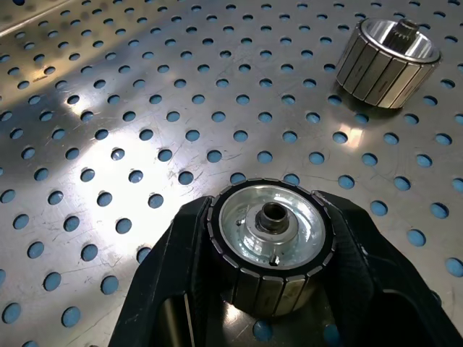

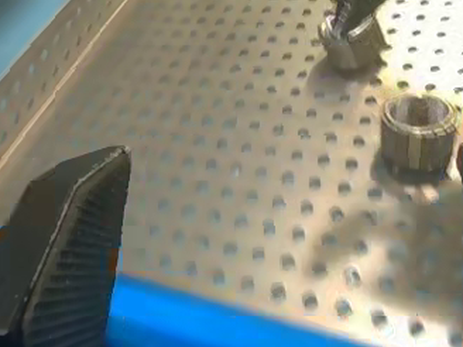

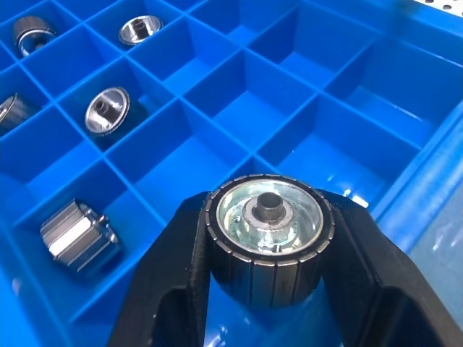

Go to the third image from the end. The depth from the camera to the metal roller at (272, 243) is 7.5 centimetres.
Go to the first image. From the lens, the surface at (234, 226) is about 8.3 centimetres away.
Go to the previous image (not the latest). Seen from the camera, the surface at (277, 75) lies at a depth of 33.5 centimetres.
